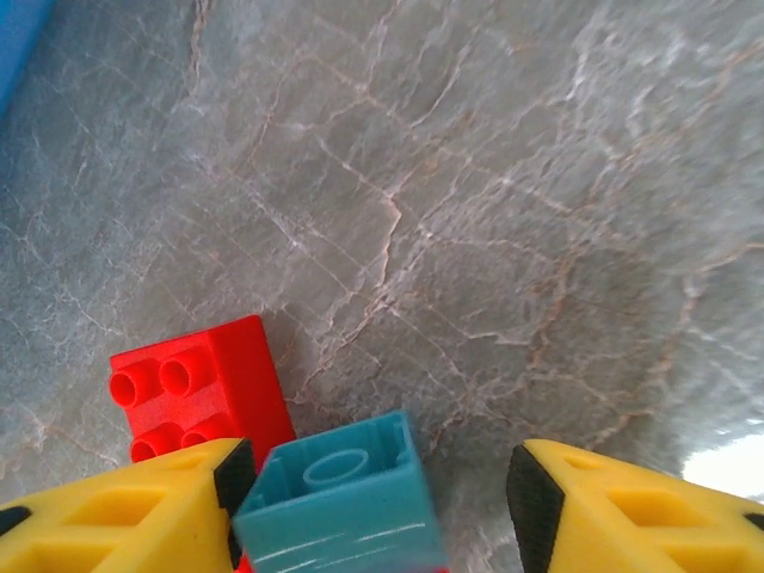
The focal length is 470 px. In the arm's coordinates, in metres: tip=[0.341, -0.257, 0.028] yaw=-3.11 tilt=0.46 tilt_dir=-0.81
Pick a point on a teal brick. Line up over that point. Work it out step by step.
Teal brick: pixel (340, 507)
Going straight down, the gripper lands at: (382, 461)
Error right in the picture ≈ -0.001 m
Error up in the picture ≈ 0.001 m
Picture right, in the arm's axes = (cos(yaw), sin(yaw)) = (cos(-3.11), sin(-3.11)) = (-1.000, -0.032)
Picture up, in the arm's axes = (-sin(yaw), cos(yaw)) = (0.032, -1.000)
Move = error right × picture right + error up × picture up = -0.001 × (-1.000, -0.032) + 0.001 × (0.032, -1.000) = (0.001, -0.001) m
Goal = tip + move = (0.341, -0.257) + (0.001, -0.001) = (0.342, -0.258) m
Distance to move = √(0.001² + (-0.001)²) = 0.001 m
Lined up before the move (within 0.02 m)? 0.001 < 0.02, so yes
